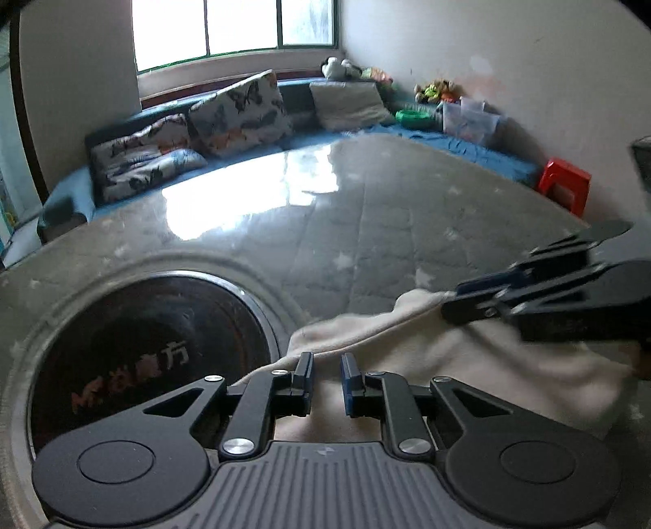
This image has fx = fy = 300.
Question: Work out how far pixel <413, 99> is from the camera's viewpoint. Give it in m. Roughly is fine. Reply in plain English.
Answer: Along the camera's viewing axis, pixel <413, 99> is 1.87 m out.

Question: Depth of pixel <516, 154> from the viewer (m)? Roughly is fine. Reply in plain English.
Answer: Pixel <516, 154> has a depth from the camera of 1.52 m.

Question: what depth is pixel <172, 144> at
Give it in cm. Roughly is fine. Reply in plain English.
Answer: The camera is separated from pixel <172, 144> by 135 cm.

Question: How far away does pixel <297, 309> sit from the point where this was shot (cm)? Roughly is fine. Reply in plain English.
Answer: From the lens, pixel <297, 309> is about 20 cm away.

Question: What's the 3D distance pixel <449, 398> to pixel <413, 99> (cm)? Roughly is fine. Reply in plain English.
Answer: The real-world distance between pixel <449, 398> and pixel <413, 99> is approximately 237 cm.

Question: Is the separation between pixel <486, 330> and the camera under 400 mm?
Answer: Yes

